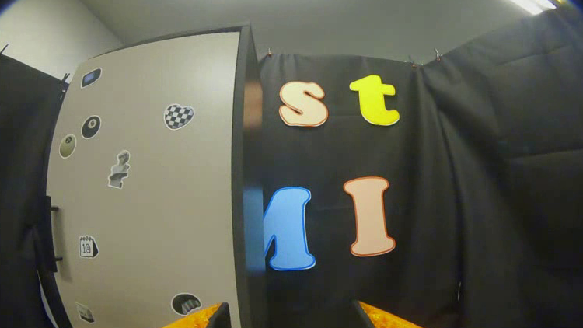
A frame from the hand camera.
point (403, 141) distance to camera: 87 centimeters
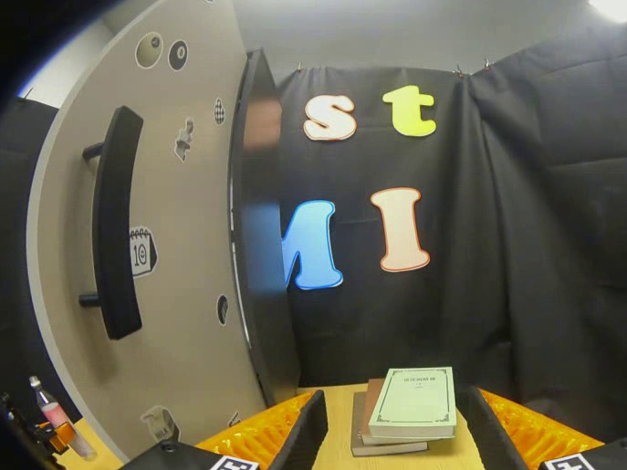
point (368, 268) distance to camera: 85 centimeters
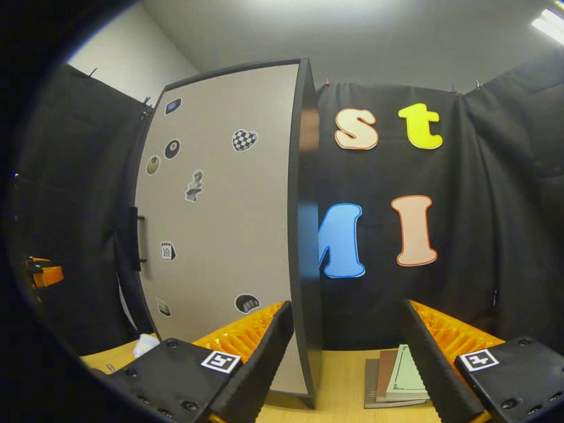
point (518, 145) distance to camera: 40 centimeters
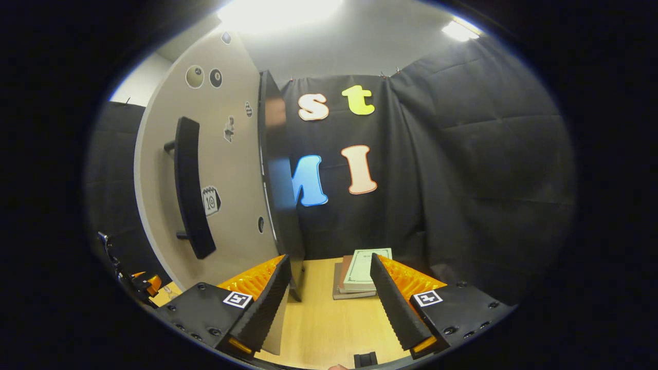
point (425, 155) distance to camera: 71 centimeters
